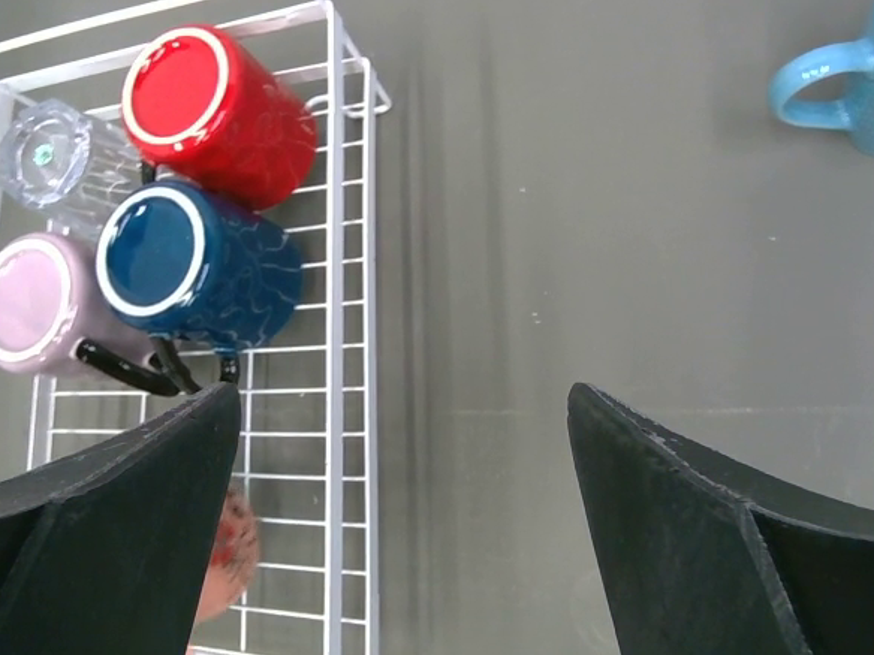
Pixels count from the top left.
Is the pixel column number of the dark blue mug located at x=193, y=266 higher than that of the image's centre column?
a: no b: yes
a
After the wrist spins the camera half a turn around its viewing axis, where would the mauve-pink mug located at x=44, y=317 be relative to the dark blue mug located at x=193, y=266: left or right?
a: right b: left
a
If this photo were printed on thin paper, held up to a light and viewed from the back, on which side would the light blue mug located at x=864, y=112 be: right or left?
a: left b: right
a
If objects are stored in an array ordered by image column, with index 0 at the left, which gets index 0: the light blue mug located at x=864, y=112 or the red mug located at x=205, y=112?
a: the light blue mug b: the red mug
b
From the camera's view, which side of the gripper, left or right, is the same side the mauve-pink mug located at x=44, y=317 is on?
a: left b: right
a
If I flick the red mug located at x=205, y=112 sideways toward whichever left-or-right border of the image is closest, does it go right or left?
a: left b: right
a
